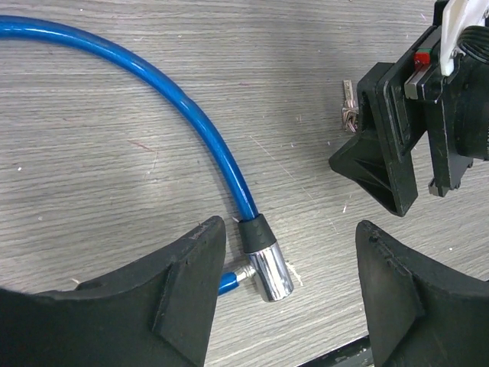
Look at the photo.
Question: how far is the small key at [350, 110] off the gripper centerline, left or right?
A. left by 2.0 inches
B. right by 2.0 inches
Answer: B

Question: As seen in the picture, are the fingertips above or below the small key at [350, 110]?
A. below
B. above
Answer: A

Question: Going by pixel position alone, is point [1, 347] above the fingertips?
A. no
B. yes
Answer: A

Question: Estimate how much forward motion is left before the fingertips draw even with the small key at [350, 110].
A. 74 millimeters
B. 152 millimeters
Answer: B

